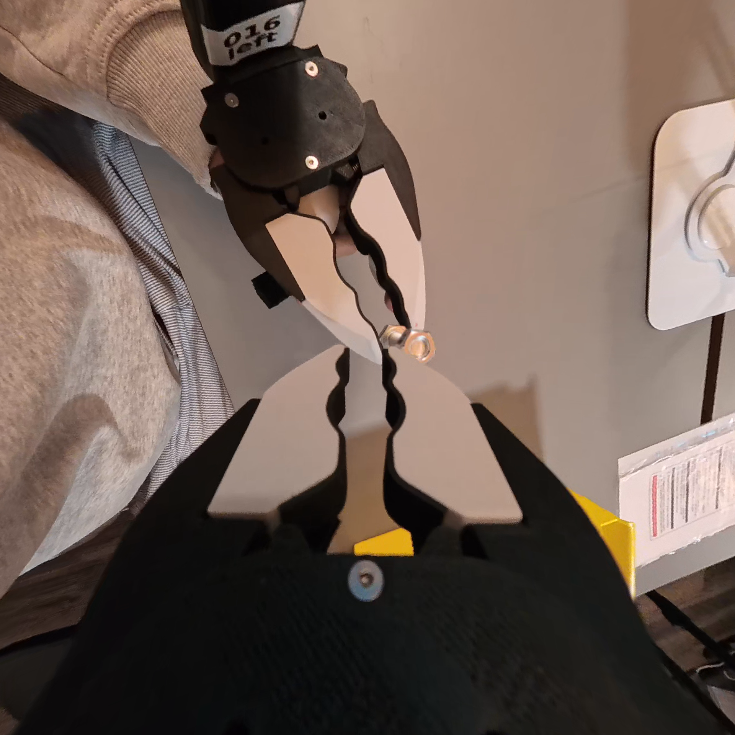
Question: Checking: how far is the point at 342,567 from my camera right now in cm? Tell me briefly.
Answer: The point at 342,567 sits about 5.2cm away.

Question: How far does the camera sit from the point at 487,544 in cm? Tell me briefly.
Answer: Looks like 6.0cm.

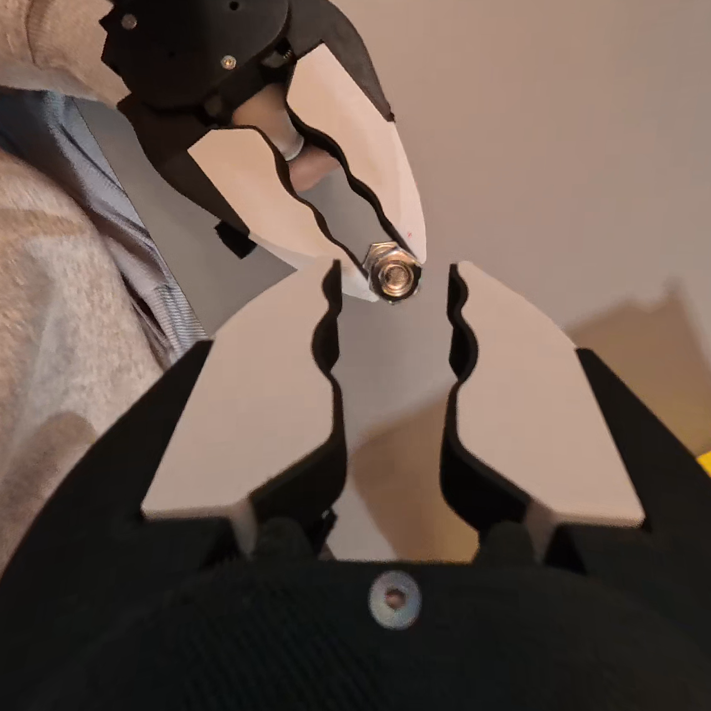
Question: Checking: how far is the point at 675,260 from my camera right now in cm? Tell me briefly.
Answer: The point at 675,260 sits about 30.9cm away.

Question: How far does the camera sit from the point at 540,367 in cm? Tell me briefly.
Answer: Looks like 8.8cm.

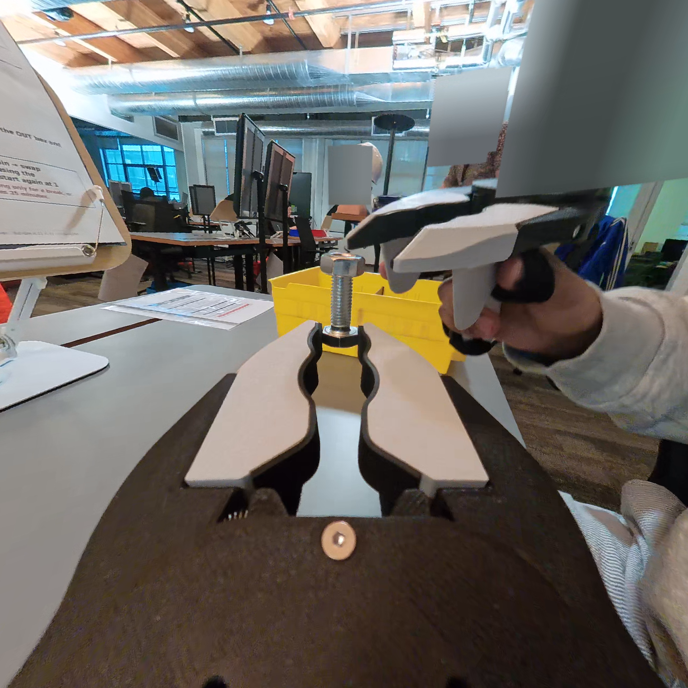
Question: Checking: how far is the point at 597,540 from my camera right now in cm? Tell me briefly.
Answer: The point at 597,540 sits about 26.8cm away.

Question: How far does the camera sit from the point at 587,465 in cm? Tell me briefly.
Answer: Looks like 133.4cm.

